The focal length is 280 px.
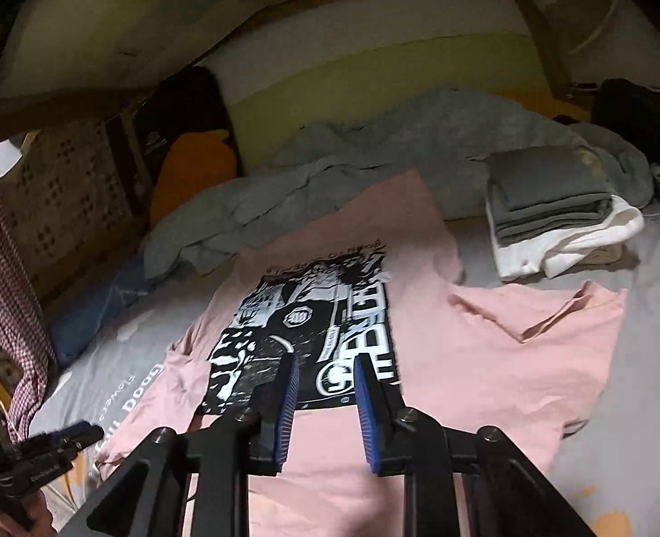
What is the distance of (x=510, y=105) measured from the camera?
21.58 inches

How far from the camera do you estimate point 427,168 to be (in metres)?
0.575

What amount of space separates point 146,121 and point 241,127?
53.3cm

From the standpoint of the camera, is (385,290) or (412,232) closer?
(385,290)

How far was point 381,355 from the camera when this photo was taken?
0.242m

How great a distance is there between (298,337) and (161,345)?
0.276 metres

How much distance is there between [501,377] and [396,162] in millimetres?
640

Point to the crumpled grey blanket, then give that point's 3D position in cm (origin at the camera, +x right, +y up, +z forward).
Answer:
[327,182], at (-0.7, 21.3, 66.8)

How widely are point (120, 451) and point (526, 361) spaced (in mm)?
406

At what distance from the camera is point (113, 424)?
242mm

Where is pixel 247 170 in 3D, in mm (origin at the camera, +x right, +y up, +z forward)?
(-361, 438, 1145)

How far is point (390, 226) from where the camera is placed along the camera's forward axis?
1.692 ft

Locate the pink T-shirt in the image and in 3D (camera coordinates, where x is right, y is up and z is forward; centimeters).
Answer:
[463, 346], at (11.2, -6.3, 20.9)

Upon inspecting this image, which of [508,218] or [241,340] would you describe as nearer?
[508,218]

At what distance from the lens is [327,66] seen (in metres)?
0.900

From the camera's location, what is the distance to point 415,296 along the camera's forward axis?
0.968 feet

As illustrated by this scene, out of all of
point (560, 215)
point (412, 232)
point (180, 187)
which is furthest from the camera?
point (180, 187)

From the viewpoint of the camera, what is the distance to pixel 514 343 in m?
0.188

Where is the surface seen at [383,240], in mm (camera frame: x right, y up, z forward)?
(96, 51, 497)
